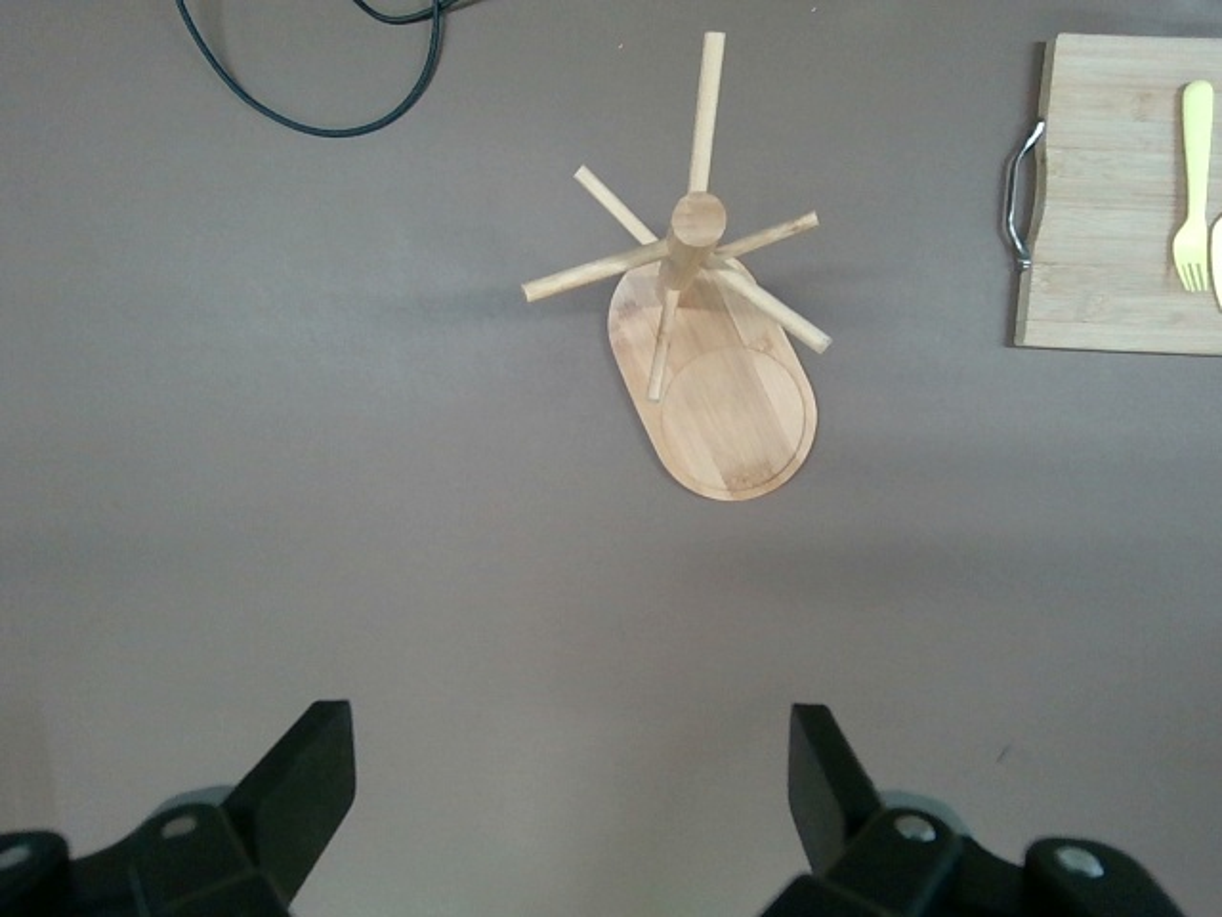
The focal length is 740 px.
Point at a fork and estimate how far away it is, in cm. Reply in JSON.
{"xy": [1190, 247], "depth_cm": 57.8}
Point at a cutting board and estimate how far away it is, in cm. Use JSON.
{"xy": [1100, 287], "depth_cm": 58.8}
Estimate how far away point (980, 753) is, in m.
0.654
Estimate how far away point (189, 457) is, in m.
0.633
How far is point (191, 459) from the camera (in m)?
0.633
